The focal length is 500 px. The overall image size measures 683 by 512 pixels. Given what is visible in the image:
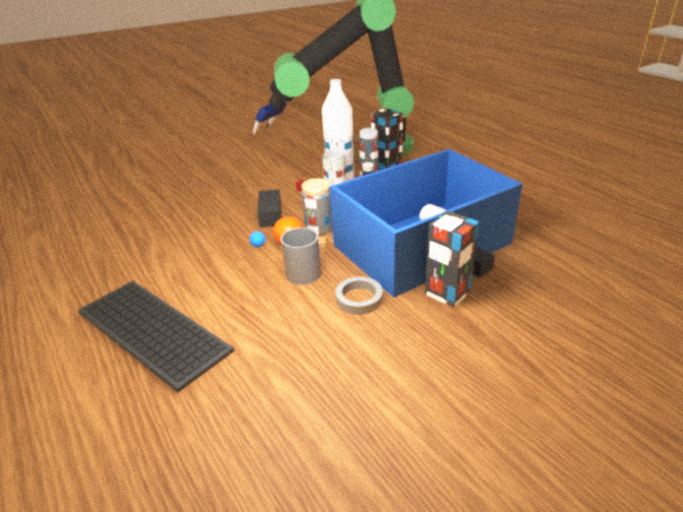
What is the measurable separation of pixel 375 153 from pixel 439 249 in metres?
0.611

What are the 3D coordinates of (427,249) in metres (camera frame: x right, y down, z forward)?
(0.190, -0.015, 1.101)

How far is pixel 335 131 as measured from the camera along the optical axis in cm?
147.6

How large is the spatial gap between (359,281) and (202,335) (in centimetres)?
35.2

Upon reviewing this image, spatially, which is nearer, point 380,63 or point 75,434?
point 75,434

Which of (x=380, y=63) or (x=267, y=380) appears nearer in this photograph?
(x=267, y=380)

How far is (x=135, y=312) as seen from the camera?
1096 millimetres

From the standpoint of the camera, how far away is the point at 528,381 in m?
0.904

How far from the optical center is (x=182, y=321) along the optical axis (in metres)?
1.068

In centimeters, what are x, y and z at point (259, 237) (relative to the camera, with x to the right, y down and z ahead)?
(-20.5, -4.8, 128.9)

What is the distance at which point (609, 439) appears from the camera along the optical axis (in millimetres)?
797

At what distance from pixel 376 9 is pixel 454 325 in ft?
3.246

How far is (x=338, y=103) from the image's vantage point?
4.730 feet

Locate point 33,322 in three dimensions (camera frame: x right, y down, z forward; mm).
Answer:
(-653, 141, 1112)

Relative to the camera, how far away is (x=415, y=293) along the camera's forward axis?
112.9 cm

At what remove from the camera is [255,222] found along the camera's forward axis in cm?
141.4

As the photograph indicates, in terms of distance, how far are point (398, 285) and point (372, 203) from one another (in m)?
0.277

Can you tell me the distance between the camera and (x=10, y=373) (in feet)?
3.260

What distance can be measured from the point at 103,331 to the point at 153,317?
10.1 centimetres

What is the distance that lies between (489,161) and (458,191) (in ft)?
1.279
